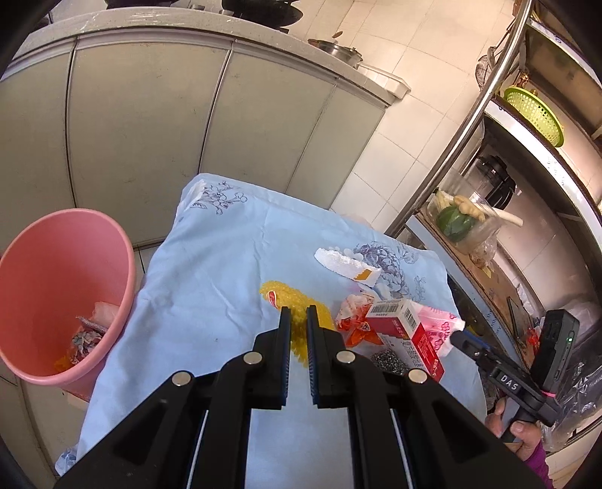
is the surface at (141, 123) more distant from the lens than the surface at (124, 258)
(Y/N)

Y

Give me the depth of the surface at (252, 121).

Its depth is about 60 centimeters.

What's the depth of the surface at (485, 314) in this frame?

Looks like 45 centimeters.

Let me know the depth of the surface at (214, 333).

Around 20 centimeters.

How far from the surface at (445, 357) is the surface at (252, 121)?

75 centimeters

